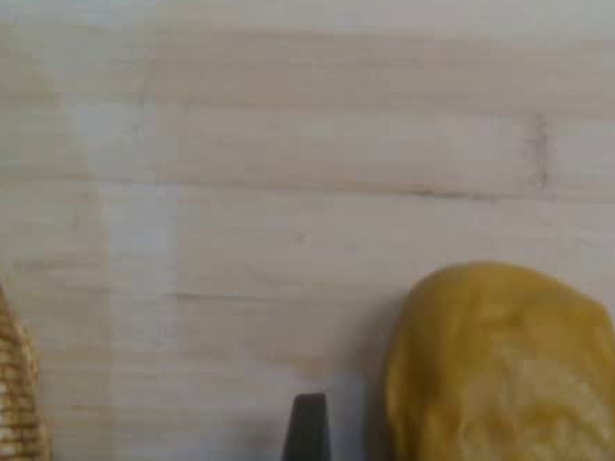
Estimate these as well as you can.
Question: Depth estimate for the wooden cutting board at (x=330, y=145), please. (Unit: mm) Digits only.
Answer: 242

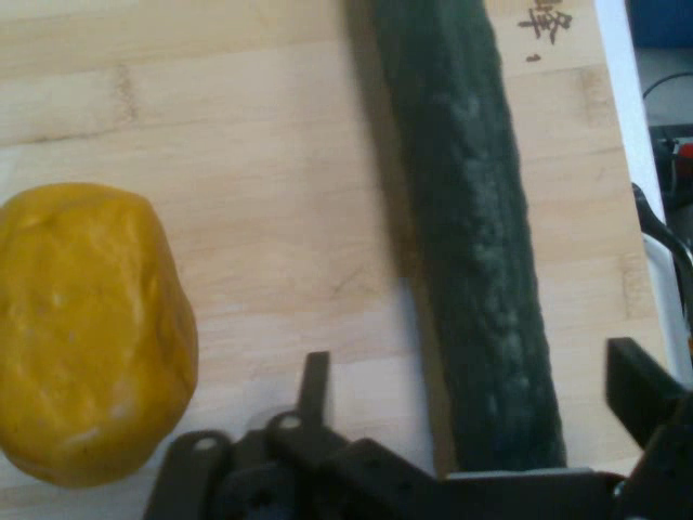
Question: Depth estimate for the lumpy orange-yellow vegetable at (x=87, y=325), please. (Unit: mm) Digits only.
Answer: 183

